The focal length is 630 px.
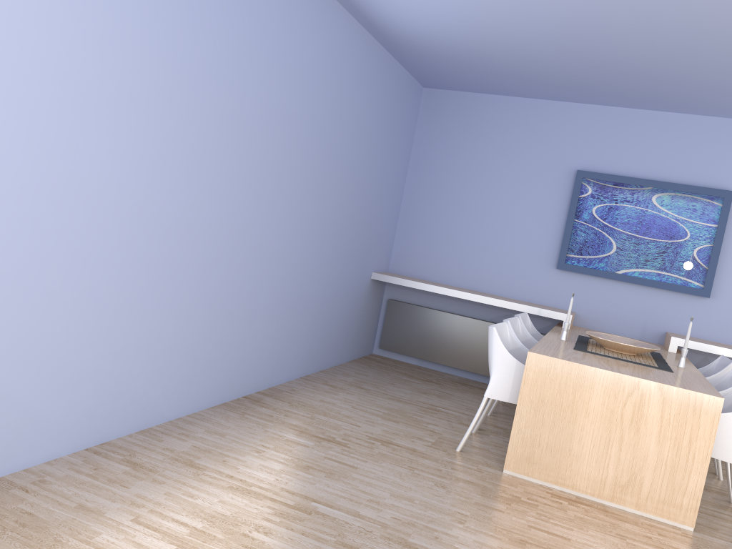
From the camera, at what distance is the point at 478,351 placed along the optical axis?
597 cm

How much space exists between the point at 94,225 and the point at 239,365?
5.25 ft

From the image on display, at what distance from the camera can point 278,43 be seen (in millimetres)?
3713

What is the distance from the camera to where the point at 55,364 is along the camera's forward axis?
265 centimetres

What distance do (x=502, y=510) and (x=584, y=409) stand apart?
2.52 ft

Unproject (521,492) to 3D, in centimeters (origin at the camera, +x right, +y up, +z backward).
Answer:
(83, -117, -339)

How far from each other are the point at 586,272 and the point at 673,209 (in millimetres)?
876

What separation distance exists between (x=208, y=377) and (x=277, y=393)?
751mm

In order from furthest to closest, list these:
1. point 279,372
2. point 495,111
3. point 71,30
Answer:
point 495,111, point 279,372, point 71,30

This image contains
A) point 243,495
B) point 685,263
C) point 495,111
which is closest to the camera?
point 243,495

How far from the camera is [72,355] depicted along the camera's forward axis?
273 cm

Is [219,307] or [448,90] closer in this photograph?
[219,307]

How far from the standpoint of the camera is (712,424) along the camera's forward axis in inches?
129

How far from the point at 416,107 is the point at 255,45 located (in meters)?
2.90

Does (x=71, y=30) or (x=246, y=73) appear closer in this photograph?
(x=71, y=30)

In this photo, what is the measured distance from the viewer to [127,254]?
2.91 metres

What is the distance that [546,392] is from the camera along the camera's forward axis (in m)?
3.57

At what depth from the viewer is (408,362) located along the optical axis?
20.7 feet

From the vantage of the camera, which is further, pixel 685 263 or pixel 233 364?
pixel 685 263

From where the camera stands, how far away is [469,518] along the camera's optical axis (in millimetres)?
2944

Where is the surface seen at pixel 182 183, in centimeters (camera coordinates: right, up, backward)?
(-92, 46, -317)

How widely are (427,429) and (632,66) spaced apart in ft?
9.54

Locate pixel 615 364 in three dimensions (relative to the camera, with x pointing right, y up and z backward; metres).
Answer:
(1.47, -0.53, -3.72)
